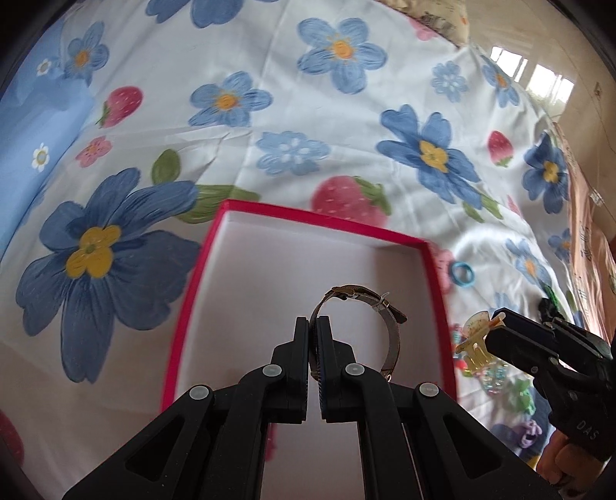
Input: The shallow red box at (188, 307) and the bed at (346, 115): which one is nearer to the camera?
Output: The shallow red box.
Input: What depth does the camera see the spot at pixel (191, 313) at in centimetres? No need to be exact. Spell it out.
Output: Fifteen centimetres.
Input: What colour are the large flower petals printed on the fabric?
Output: Blue
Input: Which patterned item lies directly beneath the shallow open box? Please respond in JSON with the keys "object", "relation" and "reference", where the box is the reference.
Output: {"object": "floral fabric", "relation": "under", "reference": "shallow open box"}
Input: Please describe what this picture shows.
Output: The picture shows a black gripper holding a strap-like loop above a shallow white box with a red rim, which rests on a white fabric printed with blue flowers and strawberries, with several small colourful items to the right.
Input: i need the depth for the spot at pixel (263, 152)
Use centimetres. No need to be exact. Spell it out.
Output: Thirty-two centimetres.
Input: Tell me the distance from the viewpoint to the spot at pixel (416, 287). Use centimetres. No need to be exact. Spell it out.
Output: Twenty-three centimetres.
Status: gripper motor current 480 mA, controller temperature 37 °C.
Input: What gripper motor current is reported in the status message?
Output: The reported gripper motor current is 480 mA.
